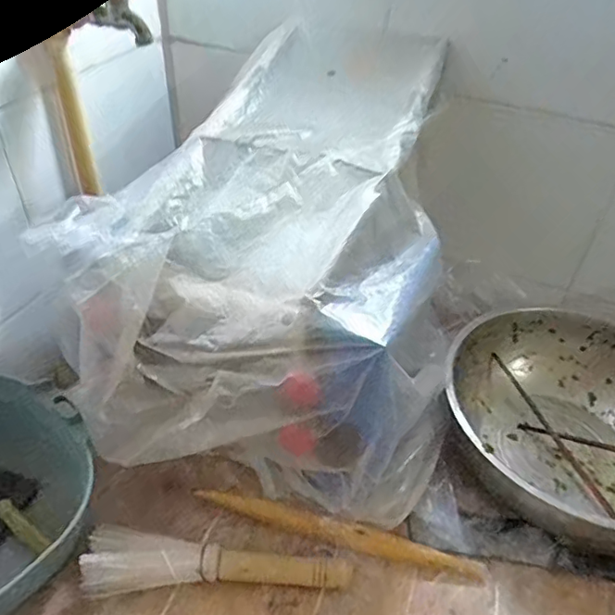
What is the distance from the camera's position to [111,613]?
20.22 inches

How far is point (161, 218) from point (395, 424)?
29.4 cm

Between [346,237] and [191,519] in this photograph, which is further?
[191,519]

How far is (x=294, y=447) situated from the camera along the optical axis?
1.824 feet

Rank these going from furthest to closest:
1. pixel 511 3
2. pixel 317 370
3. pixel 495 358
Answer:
pixel 495 358 > pixel 511 3 > pixel 317 370

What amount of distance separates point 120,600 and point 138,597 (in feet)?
0.05

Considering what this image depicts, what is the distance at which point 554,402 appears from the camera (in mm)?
716

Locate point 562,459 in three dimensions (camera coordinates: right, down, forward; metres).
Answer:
(0.300, 0.179, 0.651)

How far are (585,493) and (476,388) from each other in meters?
0.17

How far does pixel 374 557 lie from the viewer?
561mm

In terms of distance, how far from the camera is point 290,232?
527 millimetres

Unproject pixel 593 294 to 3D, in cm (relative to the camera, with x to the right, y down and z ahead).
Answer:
(42.8, -1.9, 82.8)

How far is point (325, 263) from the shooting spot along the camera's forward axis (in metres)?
0.48

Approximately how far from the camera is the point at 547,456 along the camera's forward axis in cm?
65.7

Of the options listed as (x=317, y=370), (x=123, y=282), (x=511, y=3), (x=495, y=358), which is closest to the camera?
(x=317, y=370)

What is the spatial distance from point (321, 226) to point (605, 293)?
0.52m

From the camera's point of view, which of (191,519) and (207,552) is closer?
(207,552)

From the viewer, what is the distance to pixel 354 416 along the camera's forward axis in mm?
472

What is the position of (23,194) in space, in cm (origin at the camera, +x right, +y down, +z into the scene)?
(-34.9, -13.9, 68.0)

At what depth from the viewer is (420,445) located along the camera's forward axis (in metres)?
0.59

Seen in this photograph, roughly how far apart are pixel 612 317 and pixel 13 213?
2.773 ft

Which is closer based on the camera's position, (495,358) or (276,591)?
(276,591)

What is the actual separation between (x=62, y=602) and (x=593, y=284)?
78.0cm
